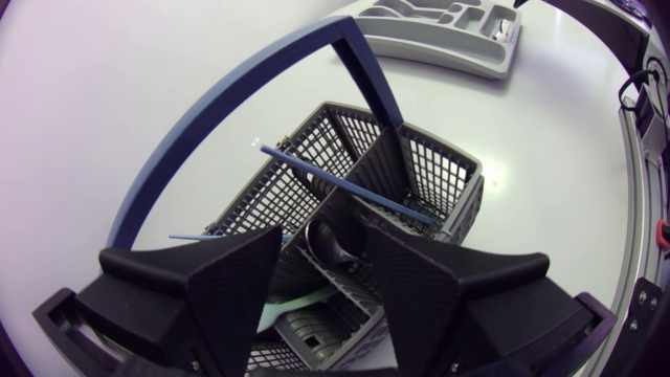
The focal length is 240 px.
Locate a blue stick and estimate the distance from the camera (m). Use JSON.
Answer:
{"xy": [345, 183], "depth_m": 0.150}

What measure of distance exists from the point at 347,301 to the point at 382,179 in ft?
0.418

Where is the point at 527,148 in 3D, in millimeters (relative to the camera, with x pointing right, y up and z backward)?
(244, 28, -209)

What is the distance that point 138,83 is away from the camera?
0.430m

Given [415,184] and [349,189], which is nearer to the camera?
[349,189]

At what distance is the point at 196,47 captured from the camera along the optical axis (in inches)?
20.09

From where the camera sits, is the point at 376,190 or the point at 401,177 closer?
the point at 376,190

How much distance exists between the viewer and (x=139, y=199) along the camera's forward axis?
69 mm

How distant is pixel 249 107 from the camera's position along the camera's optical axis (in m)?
0.534

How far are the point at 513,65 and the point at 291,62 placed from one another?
0.399m

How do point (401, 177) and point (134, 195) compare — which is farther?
point (401, 177)

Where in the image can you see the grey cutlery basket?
(434, 172)

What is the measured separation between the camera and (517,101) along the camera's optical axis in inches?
9.58

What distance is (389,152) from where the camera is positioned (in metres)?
0.181

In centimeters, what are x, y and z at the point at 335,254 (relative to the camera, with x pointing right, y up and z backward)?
(0.7, -5.6, -15.2)

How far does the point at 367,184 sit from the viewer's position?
179mm

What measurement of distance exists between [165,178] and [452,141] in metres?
0.291

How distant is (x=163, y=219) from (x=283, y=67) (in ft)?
1.777

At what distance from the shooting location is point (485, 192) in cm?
21.4
